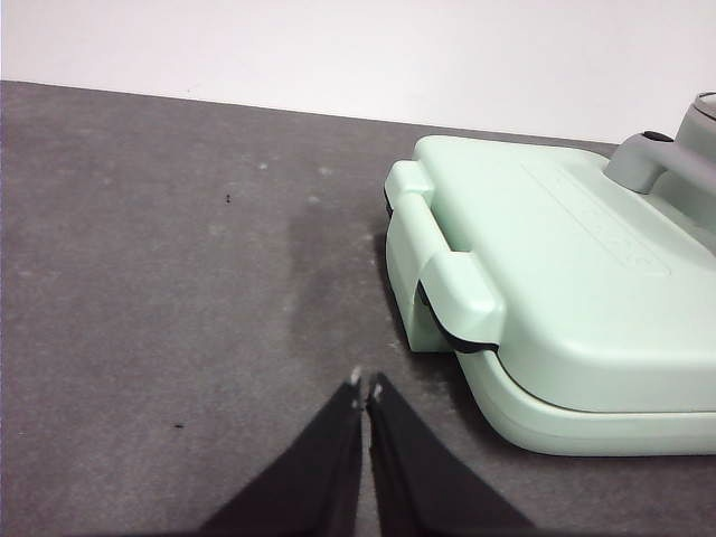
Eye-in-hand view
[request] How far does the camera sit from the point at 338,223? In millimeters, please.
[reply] The point at 338,223 sits about 442 millimeters away.
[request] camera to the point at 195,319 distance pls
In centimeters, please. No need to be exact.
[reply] Somewhere near 31 centimeters.
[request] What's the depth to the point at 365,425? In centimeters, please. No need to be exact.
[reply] Maybe 26 centimeters.
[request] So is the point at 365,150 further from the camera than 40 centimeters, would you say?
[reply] Yes.
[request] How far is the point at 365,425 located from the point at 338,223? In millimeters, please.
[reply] roughly 217 millimeters
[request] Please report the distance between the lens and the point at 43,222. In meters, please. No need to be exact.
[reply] Its depth is about 0.37 meters.
